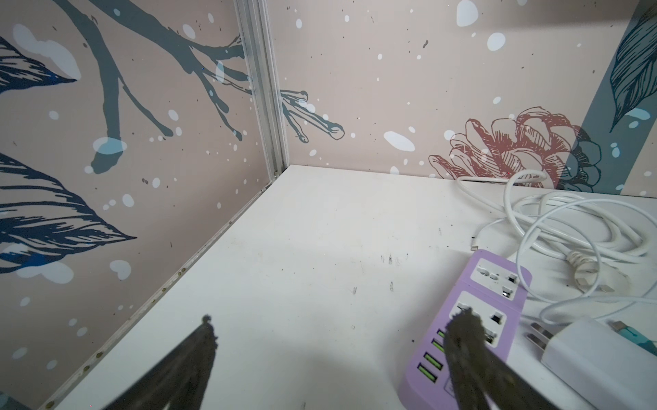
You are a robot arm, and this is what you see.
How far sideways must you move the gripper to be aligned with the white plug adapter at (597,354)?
From here, 19.7 centimetres right.
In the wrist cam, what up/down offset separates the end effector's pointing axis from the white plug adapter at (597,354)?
Should be 8.1 centimetres down.
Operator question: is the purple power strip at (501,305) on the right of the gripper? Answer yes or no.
yes
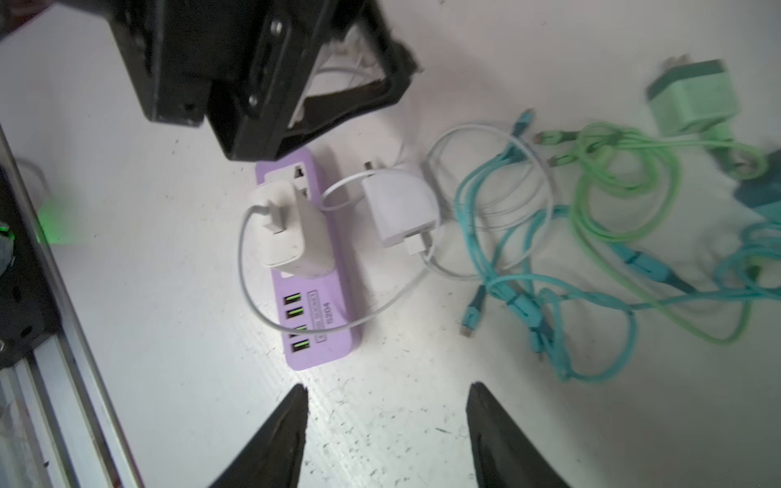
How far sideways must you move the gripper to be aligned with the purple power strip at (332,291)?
From here, 3.9 centimetres left.
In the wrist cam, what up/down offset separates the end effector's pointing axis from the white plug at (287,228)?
Should be 2.7 centimetres up.
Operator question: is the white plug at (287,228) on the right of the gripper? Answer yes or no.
no
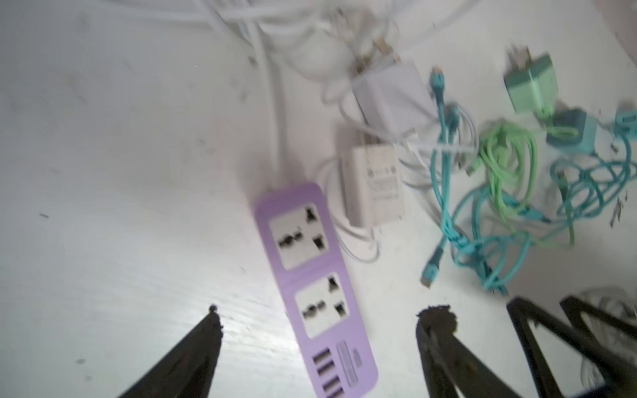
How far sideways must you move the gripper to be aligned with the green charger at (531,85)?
From here, 23.2 centimetres right.
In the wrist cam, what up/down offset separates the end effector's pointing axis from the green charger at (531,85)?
Should be 7.9 centimetres up.
